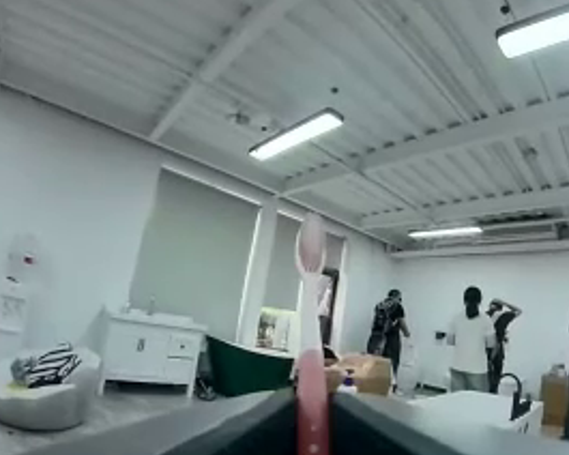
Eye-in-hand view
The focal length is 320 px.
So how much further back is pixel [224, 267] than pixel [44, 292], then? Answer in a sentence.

Depth difference is 1.41 m.

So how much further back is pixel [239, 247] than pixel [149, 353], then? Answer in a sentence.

Depth difference is 1.39 m.

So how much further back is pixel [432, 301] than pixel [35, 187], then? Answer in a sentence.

Depth difference is 2.39 m.

